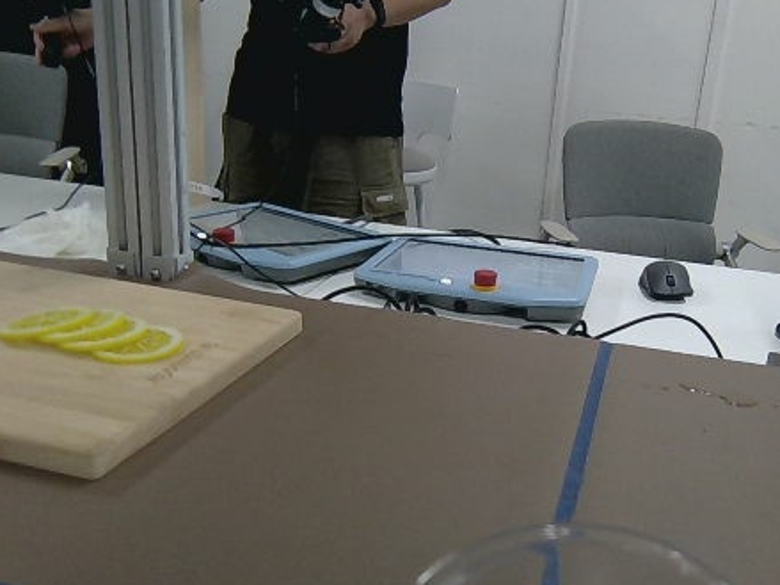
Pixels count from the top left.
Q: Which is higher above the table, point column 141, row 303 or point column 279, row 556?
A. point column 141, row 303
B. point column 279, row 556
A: A
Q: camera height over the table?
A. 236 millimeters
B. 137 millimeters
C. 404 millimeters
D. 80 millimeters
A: A
